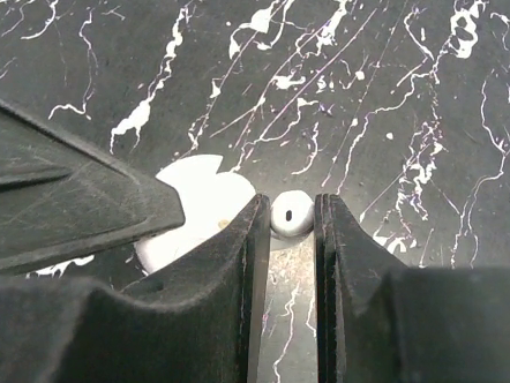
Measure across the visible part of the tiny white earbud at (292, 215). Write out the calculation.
Real size ≈ 1.5 cm
Endpoints: (292, 190), (292, 238)
Size in pixels = 238 − 190 = 48 px
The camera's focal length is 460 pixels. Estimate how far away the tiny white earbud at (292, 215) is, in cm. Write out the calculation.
Depth = focal length × real size ÷ size in pixels = 460 × 1.5 ÷ 48 = 14.4 cm
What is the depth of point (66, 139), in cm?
13.1
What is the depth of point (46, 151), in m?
0.13
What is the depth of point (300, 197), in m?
0.15
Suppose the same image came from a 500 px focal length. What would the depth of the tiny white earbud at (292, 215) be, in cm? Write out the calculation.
Depth = focal length × real size ÷ size in pixels = 500 × 1.5 ÷ 48 = 15.6 cm
